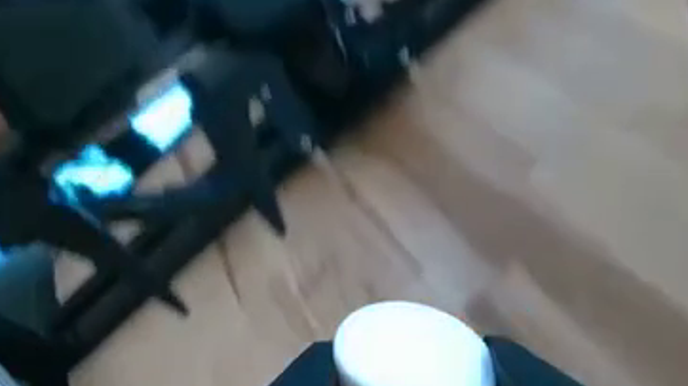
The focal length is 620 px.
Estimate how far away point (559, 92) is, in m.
0.433
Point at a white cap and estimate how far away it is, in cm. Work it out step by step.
Position in the image: (413, 360)
Endpoints: (341, 373), (493, 373)
Apparent size = 493 - 341 = 152 px
Physical size ~ 2.4 cm
Distance = focal length * physical size / apparent size = 620 * 2.4 / 152 = 9.8 cm
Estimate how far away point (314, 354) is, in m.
0.098
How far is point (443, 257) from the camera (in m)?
0.414
